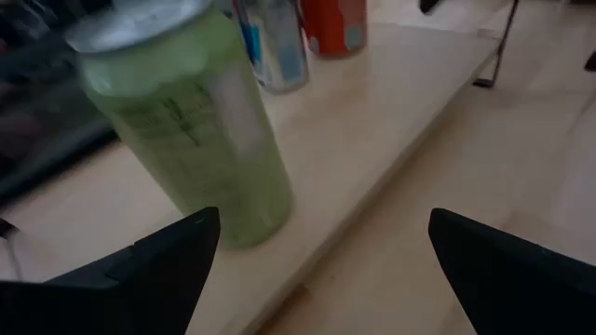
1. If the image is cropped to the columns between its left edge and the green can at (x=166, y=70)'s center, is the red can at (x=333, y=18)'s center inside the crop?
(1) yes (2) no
(2) no
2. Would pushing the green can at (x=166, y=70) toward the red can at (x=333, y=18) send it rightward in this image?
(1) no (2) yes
(2) yes
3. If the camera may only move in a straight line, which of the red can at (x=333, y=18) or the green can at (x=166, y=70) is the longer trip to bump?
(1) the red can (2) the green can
(1) the red can
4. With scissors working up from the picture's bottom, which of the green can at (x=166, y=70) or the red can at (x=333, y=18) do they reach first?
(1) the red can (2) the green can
(2) the green can
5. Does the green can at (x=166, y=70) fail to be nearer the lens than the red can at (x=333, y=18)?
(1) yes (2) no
(2) no
